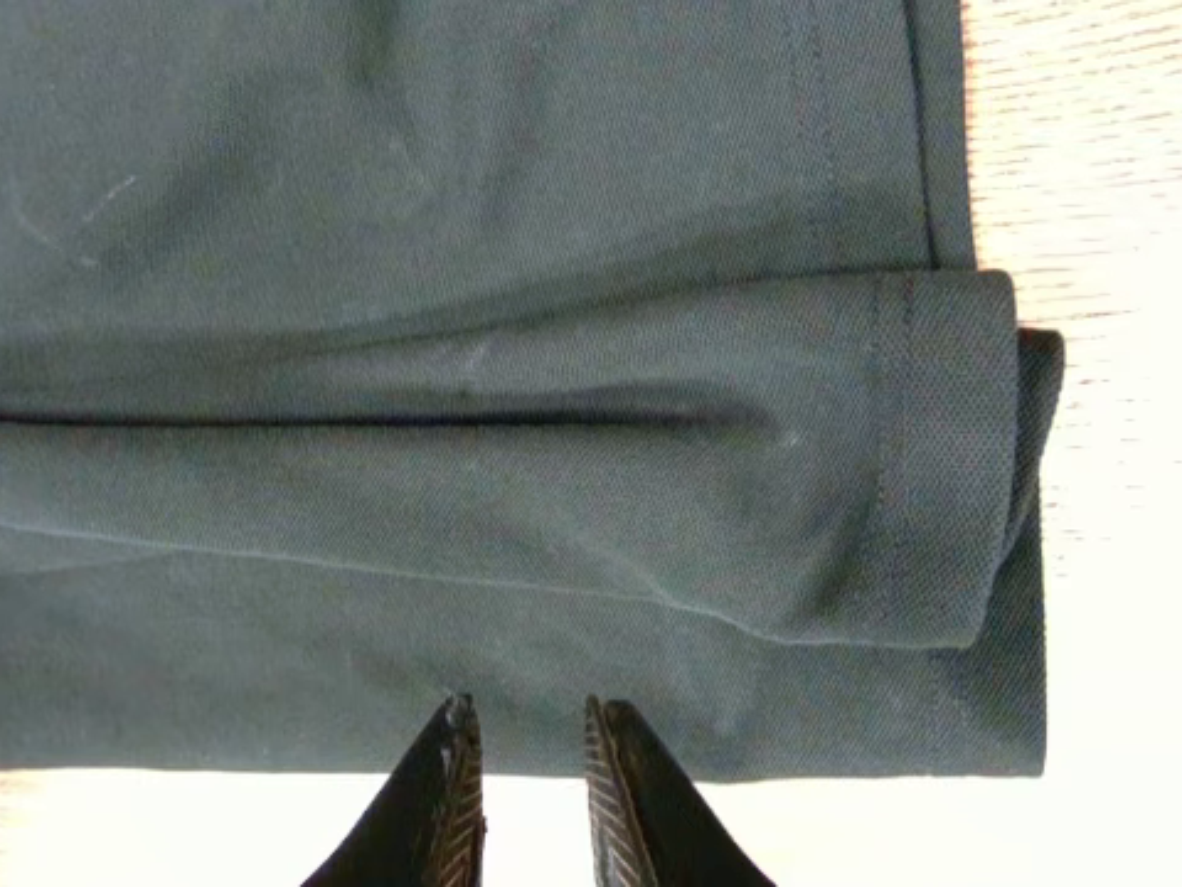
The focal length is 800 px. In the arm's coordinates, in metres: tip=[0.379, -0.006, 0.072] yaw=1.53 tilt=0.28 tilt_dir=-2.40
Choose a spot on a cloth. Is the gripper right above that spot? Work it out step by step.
Cloth: pixel (402, 353)
Spot straight below the gripper: (626, 525)
Offset right in the image ≈ -0.050 m
Offset up in the image ≈ 0.034 m
Image right, in the arm's axes = (cos(yaw), sin(yaw)) = (cos(1.53), sin(1.53)) = (0.041, 0.999)
Image up, in the arm's axes = (-sin(yaw), cos(yaw)) = (-0.999, 0.041)
Move = offset right × image right + offset up × image up = -0.050 × (0.041, 0.999) + 0.034 × (-0.999, 0.041) = (-0.036, -0.049) m
Goal = tip + move = (0.379, -0.006) + (-0.036, -0.049) = (0.343, -0.055) m
Distance to move = √((-0.036)² + (-0.049)²) = 0.061 m
Lined up (within 0.02 m)? 0.061 ≥ 0.02, so no
